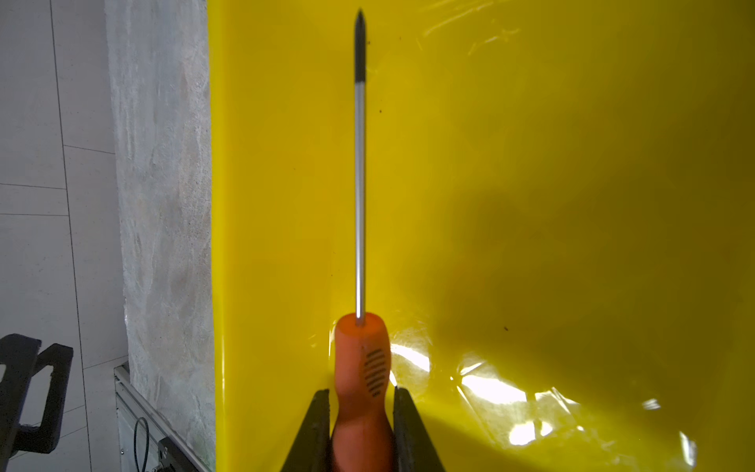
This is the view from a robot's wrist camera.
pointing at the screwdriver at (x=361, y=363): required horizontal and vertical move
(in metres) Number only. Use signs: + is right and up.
+0.000, +0.027
